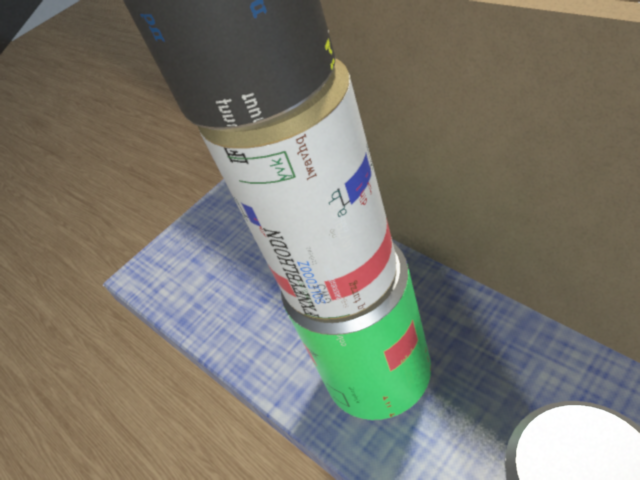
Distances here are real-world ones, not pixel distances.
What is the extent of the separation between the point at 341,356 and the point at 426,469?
3.76 inches

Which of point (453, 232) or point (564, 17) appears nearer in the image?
point (564, 17)

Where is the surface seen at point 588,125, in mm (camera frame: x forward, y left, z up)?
(254, -124, 53)

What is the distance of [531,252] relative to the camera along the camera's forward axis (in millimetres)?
346

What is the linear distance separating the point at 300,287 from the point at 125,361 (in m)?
1.596

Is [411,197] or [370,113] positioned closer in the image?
[370,113]

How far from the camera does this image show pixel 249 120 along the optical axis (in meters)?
0.199

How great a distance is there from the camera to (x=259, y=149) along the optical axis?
207 mm

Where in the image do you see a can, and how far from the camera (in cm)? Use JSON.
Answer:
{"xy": [313, 202], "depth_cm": 22.8}

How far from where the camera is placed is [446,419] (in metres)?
0.350

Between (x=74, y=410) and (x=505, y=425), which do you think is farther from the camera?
(x=74, y=410)

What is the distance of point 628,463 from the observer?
186 millimetres

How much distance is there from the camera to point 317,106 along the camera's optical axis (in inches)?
8.14

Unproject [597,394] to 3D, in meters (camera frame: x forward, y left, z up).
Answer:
(0.336, -0.169, -0.094)

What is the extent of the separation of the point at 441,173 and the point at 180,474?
1.298 metres

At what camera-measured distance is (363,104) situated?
1.212 feet

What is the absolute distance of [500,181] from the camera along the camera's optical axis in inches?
12.70

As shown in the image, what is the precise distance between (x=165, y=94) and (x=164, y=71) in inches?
113.48
